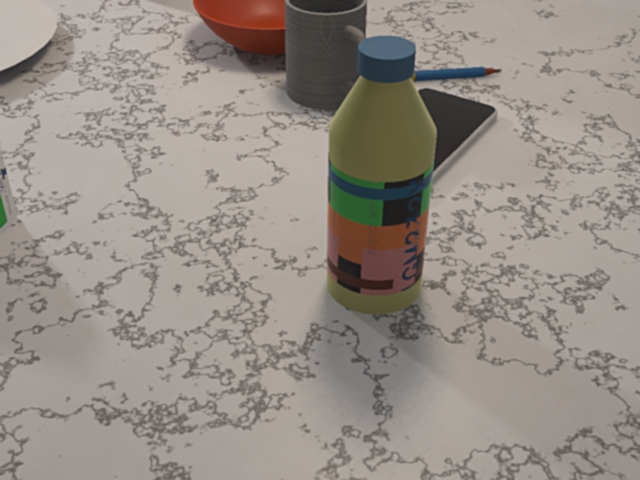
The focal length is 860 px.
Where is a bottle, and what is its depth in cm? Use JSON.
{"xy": [379, 183], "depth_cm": 45.9}
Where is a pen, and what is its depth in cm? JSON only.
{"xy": [452, 73], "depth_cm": 76.3}
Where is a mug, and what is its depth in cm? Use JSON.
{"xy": [323, 50], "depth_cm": 69.0}
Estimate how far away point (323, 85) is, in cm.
70.9
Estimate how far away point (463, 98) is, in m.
0.72
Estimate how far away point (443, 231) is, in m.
0.58
